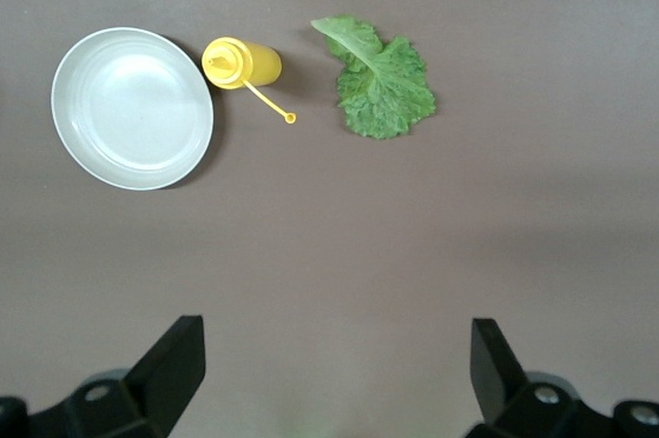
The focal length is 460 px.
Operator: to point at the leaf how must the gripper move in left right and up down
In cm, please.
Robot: right 3.2 centimeters, then up 9.4 centimeters
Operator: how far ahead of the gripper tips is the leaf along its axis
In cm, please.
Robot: 39.6 centimeters
